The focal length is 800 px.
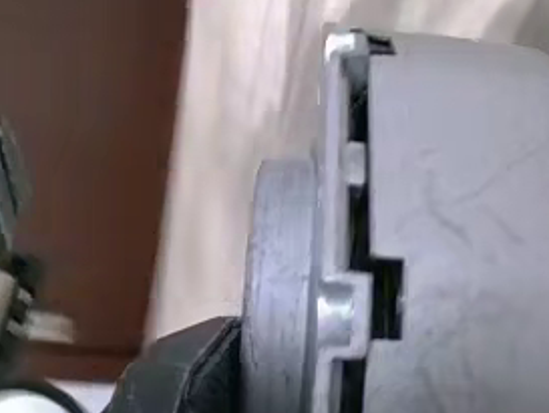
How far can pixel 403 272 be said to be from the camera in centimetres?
7.7

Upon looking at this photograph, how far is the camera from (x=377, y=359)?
0.244 feet

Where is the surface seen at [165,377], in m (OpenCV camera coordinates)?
(-0.011, 0.017, 0.079)

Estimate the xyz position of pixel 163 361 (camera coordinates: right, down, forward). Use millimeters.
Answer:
(-11, 16, 83)

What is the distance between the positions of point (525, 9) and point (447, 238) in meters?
0.07

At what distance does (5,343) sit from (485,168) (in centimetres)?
14.5

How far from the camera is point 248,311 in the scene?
0.09 metres

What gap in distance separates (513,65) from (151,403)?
0.188 ft

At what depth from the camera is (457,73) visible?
94 millimetres

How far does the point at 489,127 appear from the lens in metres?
0.09

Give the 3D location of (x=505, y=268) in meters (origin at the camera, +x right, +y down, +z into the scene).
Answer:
(0.023, 0.006, 0.077)

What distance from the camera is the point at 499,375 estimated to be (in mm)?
75

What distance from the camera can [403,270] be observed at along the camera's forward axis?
0.253ft

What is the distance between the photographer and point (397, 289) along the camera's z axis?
0.256ft

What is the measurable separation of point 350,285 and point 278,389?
0.057 ft

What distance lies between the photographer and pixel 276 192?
0.10 meters
